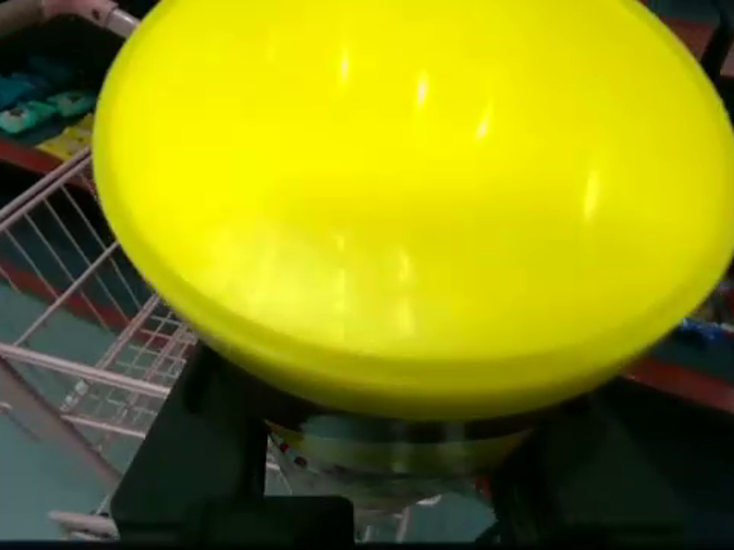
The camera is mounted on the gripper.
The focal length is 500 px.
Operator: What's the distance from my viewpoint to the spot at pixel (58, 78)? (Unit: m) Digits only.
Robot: 1.108
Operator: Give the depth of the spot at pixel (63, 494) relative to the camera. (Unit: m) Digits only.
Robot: 0.963
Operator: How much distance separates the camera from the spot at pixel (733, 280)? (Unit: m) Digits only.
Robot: 0.842
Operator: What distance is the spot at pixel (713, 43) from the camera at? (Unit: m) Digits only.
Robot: 0.506
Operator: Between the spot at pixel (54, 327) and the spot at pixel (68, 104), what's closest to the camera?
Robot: spot at pixel (68, 104)
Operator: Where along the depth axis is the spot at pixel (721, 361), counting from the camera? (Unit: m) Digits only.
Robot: 0.741
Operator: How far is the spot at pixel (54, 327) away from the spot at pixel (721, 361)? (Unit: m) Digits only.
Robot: 1.397
